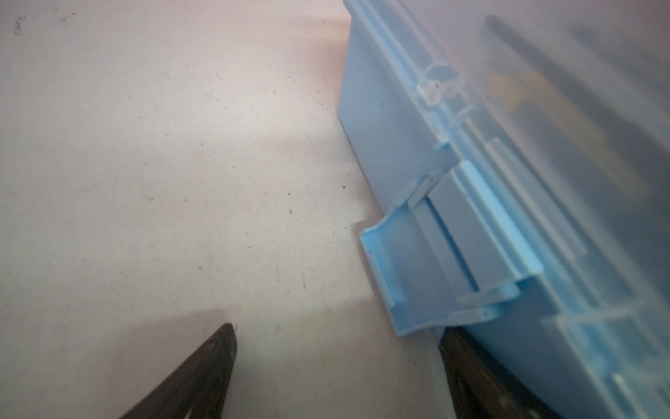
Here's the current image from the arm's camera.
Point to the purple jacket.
I can't tell, because I don't see any purple jacket.
As seen in the photo, which lies farther from the camera: the point at [400, 19] or the point at [121, 121]?
The point at [121, 121].
How far is the point at [459, 248] away from the point at [446, 119]?
They're about 4.1 centimetres apart.
How much distance separates the camera from the blue latch?
Approximately 11.6 centimetres.
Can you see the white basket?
No.
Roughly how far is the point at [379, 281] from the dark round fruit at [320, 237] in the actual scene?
I don't see any dark round fruit in this image.
